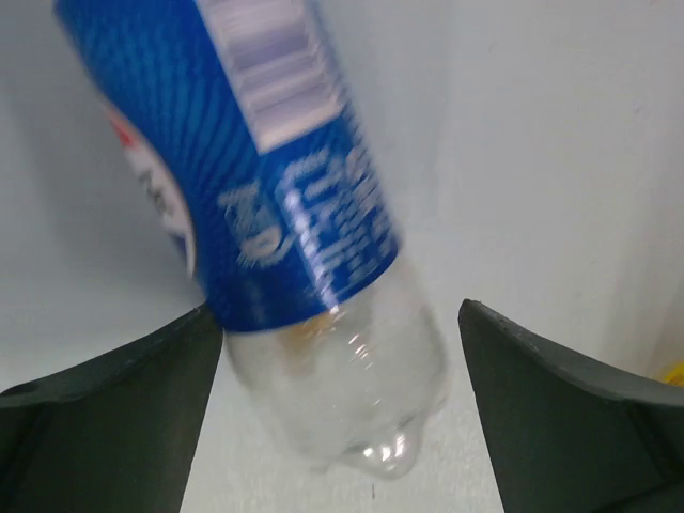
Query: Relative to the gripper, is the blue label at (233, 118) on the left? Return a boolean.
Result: true
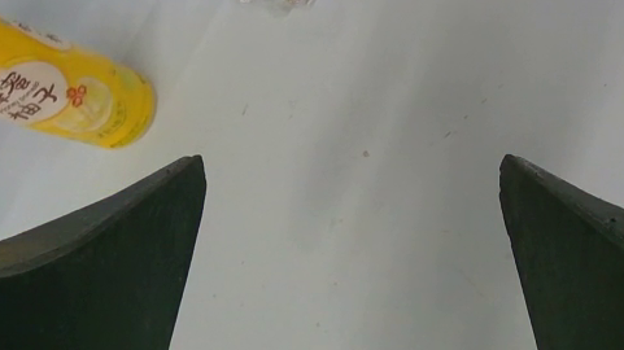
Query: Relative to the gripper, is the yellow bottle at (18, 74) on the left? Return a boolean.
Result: true
